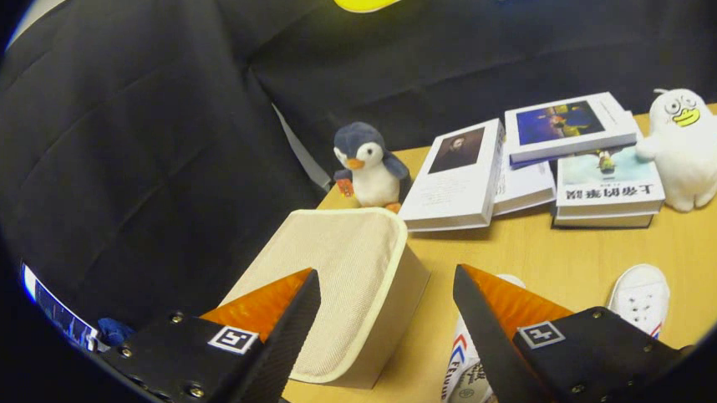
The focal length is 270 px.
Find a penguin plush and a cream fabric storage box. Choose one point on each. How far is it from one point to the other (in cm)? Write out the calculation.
Penguin plush: at (373, 174), depth ≈ 55.8 cm
Cream fabric storage box: at (358, 266), depth ≈ 28.2 cm
Gap in the image plane ≈ 10.4 cm
Depth gap = 55.8 − 28.2 = 27.6 cm
Straight-line distance = √(gap in the image plane² + depth gap²) = √(10.4² + 27.6²) = 29.5 cm
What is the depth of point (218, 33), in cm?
88.4
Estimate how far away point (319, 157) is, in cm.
119.2
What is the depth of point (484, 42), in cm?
58.2
